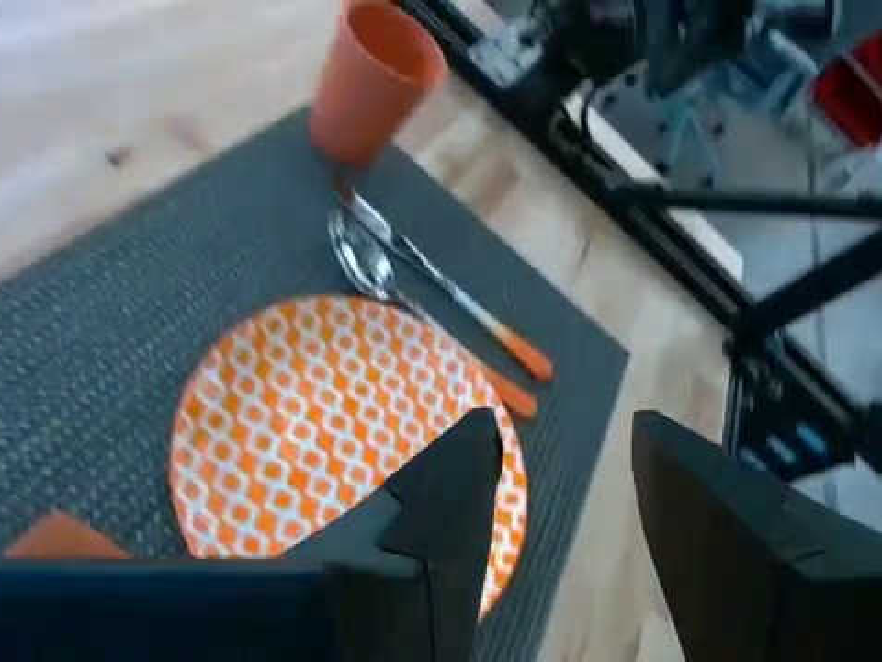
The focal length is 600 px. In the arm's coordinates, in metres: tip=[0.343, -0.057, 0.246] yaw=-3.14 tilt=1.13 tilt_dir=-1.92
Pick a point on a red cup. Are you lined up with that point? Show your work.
Red cup: pixel (384, 70)
Spot straight below the gripper: (207, 654)
Offset right in the picture ≈ -0.015 m (measured in the arm's xy plane; from this camera angle, the point appears right of the landing spot)
Offset up in the picture ≈ 0.329 m
Picture right, in the arm's axes = (cos(yaw), sin(yaw)) = (cos(-3.14), sin(-3.14)) = (-1.000, -0.002)
Picture up, in the arm's axes = (-sin(yaw), cos(yaw)) = (0.002, -1.000)
Move = offset right × picture right + offset up × picture up = -0.015 × (-1.000, -0.002) + 0.329 × (0.002, -1.000) = (0.016, -0.329) m
Target = tip + move = (0.343, -0.057) + (0.016, -0.329) = (0.359, -0.386) m
Distance to move = √(0.016² + (-0.329)²) = 0.329 m
Lined up (within 0.02 m)? 0.329 ≥ 0.02, so no
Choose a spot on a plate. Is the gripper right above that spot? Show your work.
Plate: pixel (331, 385)
Spot straight below the gripper: (207, 654)
Offset right in the picture ≈ 0.028 m
Offset up in the picture ≈ 0.156 m
Picture right, in the arm's axes = (cos(yaw), sin(yaw)) = (cos(-3.14), sin(-3.14)) = (-1.000, -0.002)
Picture up, in the arm's axes = (-sin(yaw), cos(yaw)) = (0.002, -1.000)
Move = offset right × picture right + offset up × picture up = 0.028 × (-1.000, -0.002) + 0.156 × (0.002, -1.000) = (-0.028, -0.156) m
Target = tip + move = (0.343, -0.057) + (-0.028, -0.156) = (0.315, -0.213) m
Distance to move = √((-0.028)² + (-0.156)²) = 0.158 m
Lined up (within 0.02 m)? 0.158 ≥ 0.02, so no
